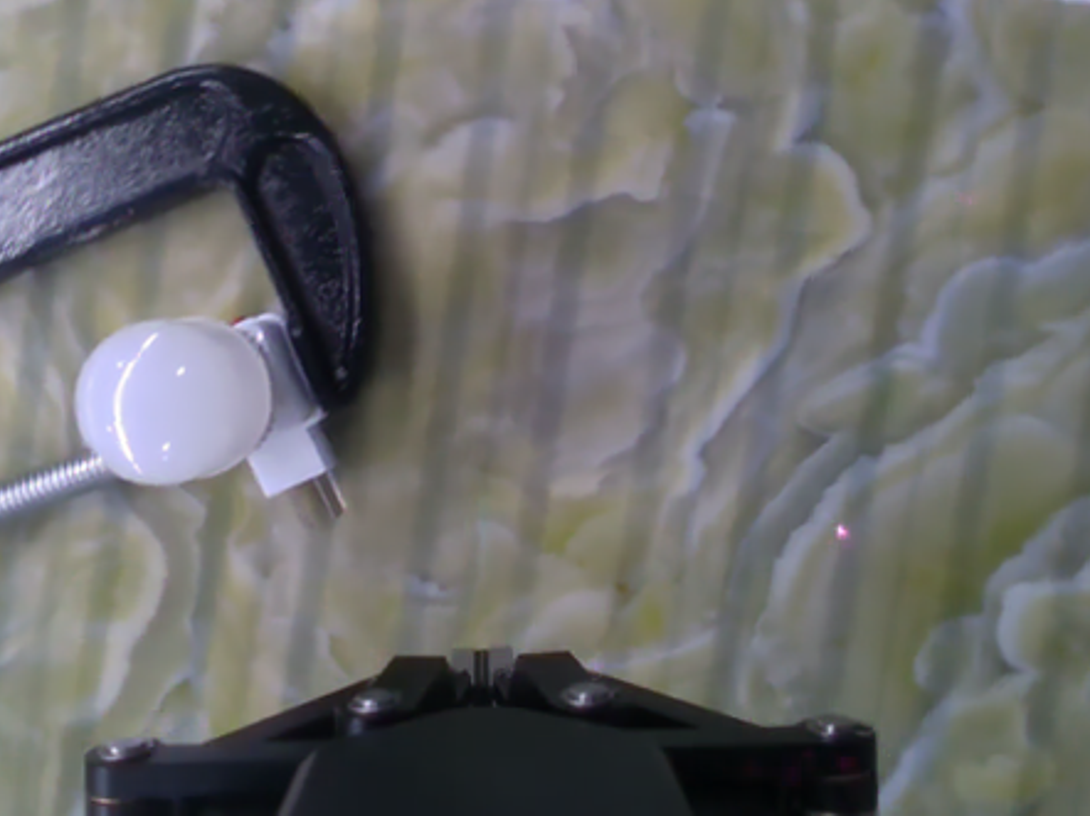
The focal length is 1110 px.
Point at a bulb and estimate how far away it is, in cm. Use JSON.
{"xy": [176, 375], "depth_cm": 32.6}
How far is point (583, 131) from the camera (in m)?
0.418
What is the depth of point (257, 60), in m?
0.423
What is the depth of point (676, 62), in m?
0.416
